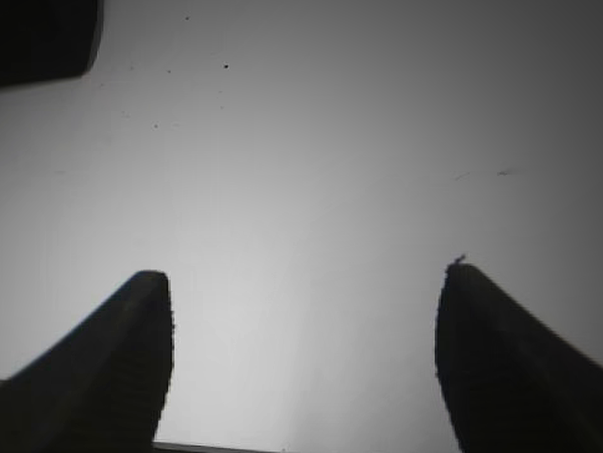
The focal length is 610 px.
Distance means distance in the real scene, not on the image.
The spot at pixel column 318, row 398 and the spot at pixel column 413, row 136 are 18.3 centimeters apart.
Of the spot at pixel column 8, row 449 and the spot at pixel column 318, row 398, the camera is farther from the spot at pixel column 318, row 398.
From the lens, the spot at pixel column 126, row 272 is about 37.3 centimeters away.
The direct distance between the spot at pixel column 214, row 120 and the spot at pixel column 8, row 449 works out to 37.7 centimeters.
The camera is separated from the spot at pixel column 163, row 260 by 37.6 centimeters.
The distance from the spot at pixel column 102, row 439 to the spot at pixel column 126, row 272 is 29.7 centimeters.
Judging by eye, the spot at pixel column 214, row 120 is 42.9 centimeters from the camera.
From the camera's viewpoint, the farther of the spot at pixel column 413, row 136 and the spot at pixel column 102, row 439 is the spot at pixel column 413, row 136.
